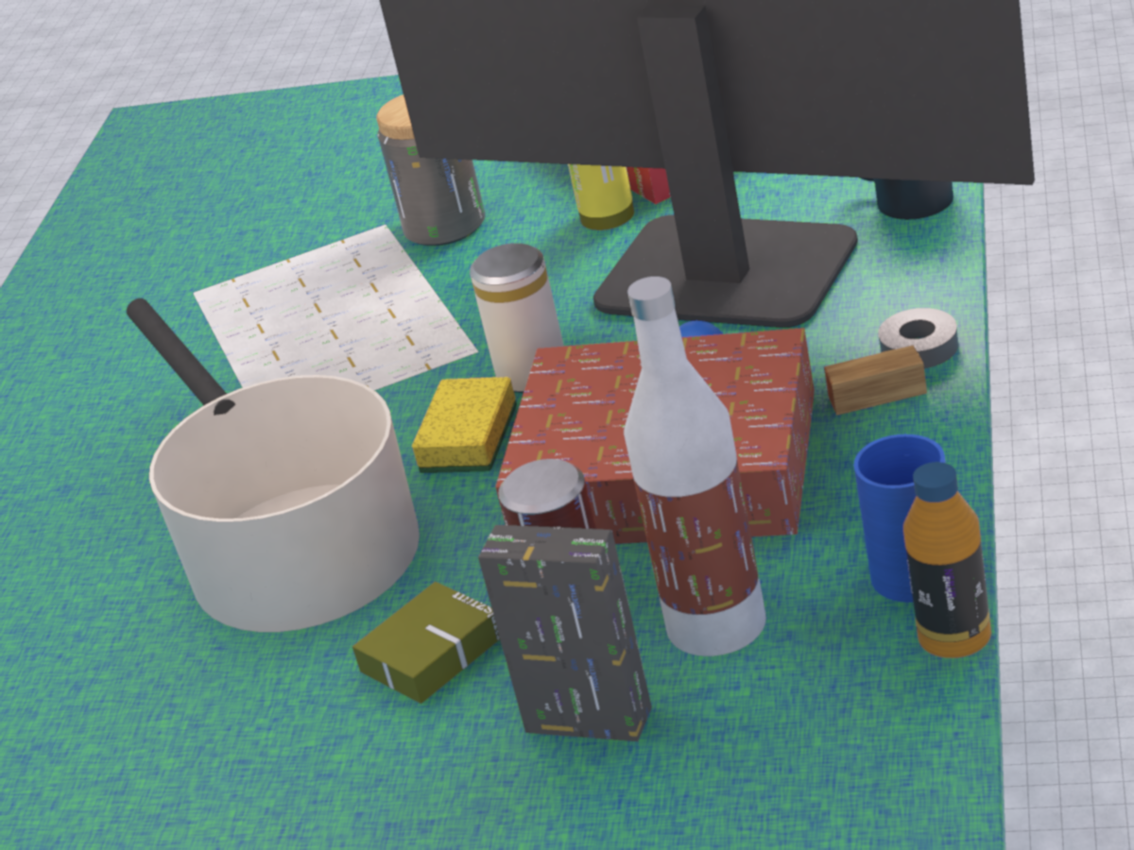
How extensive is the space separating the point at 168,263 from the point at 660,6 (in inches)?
25.98

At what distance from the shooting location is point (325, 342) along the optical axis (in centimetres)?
218.0

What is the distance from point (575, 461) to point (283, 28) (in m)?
3.535

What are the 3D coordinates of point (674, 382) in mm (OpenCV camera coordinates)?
(75, -29, 1582)

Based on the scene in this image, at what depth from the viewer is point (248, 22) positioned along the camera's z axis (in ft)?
17.190

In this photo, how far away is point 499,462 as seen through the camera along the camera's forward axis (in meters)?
1.957

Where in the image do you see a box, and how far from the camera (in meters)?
(427, 642), 1.728 meters

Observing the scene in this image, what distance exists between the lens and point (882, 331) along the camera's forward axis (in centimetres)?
197.7

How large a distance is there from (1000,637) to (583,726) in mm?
1485

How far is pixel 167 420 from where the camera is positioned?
83.36 inches

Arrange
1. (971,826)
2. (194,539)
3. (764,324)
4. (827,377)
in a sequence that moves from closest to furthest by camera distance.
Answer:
(971,826)
(194,539)
(827,377)
(764,324)

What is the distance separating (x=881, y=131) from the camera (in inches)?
77.79

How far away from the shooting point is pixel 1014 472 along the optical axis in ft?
10.825

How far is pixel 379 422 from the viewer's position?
188.6 cm

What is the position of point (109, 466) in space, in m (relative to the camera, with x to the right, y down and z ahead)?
(-0.418, 0.038, 2.072)

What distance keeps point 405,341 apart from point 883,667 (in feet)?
2.239

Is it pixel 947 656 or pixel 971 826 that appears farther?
pixel 947 656

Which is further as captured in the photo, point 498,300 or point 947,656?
point 498,300
